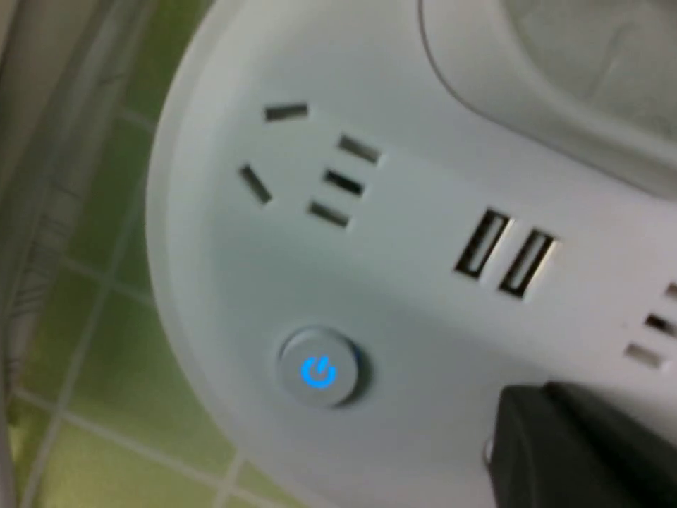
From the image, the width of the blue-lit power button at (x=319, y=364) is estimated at 0.015 metres.
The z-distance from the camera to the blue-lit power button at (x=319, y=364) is 0.120 metres.
